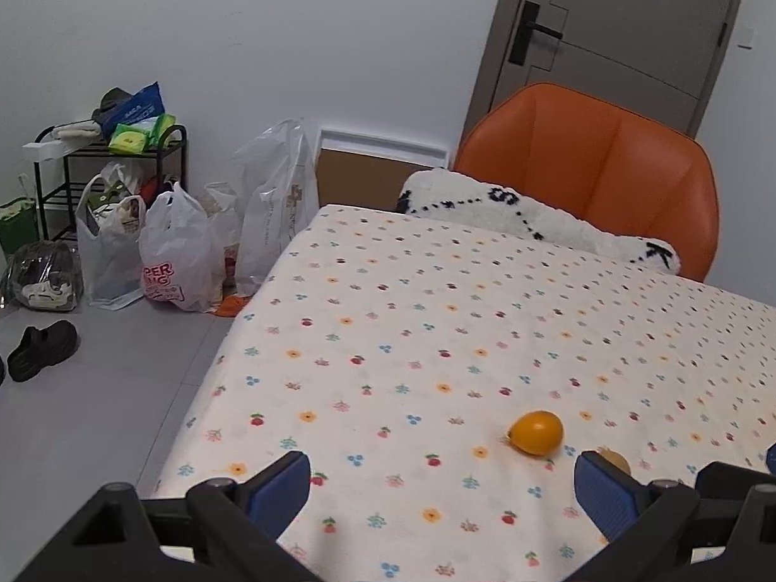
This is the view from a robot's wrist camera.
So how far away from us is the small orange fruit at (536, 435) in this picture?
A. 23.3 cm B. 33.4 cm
A.
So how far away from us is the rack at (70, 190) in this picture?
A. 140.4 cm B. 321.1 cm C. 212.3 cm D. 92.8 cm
A.
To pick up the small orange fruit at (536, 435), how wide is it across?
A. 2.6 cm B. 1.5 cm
A.
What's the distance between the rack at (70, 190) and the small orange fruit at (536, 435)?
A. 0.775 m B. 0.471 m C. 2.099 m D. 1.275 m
C.
